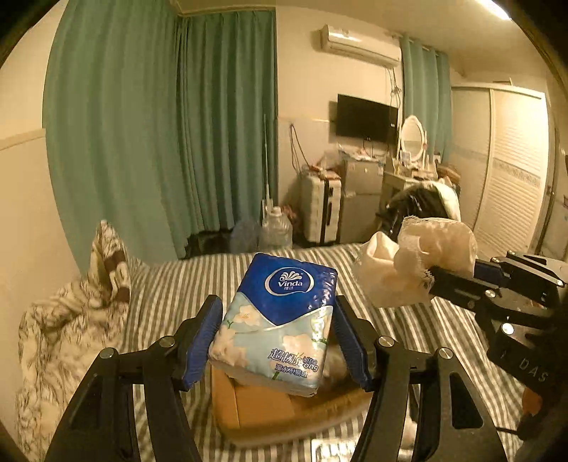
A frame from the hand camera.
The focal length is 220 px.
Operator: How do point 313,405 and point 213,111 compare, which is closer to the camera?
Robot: point 313,405
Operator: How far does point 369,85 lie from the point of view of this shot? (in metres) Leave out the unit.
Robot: 1.69
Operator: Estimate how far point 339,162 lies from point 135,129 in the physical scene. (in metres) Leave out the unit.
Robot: 1.67
